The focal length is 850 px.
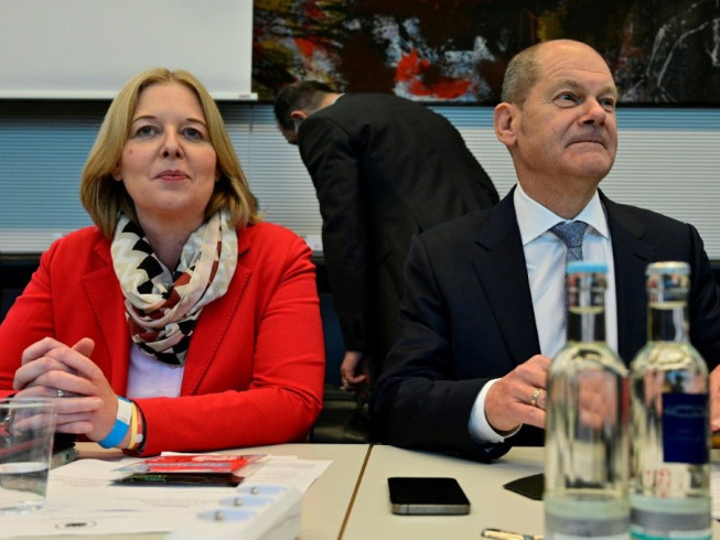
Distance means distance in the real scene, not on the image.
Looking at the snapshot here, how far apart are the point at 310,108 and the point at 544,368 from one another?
6.94 feet

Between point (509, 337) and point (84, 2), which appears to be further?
point (84, 2)

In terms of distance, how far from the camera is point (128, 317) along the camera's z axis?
1686 mm

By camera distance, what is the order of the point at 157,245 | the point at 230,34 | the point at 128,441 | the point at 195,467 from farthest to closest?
the point at 230,34 > the point at 157,245 > the point at 128,441 > the point at 195,467

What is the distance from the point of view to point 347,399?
9.12 ft

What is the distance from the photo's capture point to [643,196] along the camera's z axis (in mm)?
3524

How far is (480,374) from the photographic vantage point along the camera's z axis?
61.9 inches

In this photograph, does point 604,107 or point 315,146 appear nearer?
point 604,107

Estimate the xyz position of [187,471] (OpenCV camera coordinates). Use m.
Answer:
(-0.22, 0.25, 1.08)

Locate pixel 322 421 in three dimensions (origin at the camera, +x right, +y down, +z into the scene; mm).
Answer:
(-115, 467, 2635)

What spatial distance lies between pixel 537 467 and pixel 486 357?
1.22 feet

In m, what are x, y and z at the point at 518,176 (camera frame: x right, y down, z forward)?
(0.34, -0.20, 1.83)

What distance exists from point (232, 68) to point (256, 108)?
0.21 m

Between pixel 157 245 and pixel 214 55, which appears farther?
pixel 214 55

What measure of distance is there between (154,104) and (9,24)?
6.82ft

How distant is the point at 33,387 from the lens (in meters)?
1.27

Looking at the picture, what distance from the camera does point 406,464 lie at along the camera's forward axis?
4.02ft

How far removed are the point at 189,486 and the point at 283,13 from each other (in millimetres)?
2790

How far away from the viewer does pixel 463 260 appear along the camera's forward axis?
65.5 inches

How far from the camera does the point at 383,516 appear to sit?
92 cm

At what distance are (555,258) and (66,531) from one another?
1115 mm

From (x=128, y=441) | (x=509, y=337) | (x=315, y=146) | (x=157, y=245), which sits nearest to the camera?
(x=128, y=441)

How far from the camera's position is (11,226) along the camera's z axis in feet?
11.9
